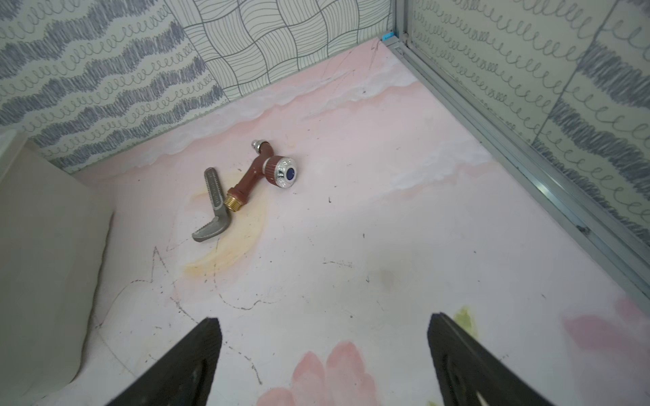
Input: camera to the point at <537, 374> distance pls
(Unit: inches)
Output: 6.4 in from the camera.
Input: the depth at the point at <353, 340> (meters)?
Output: It's roughly 0.203 m from the lens.
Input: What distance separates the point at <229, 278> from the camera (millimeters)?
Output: Roughly 265 mm.
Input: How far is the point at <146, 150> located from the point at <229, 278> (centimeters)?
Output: About 36.3 cm.
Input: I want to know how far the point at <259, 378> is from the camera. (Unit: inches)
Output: Close to 8.1 in.
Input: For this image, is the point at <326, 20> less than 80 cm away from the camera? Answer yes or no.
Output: Yes.
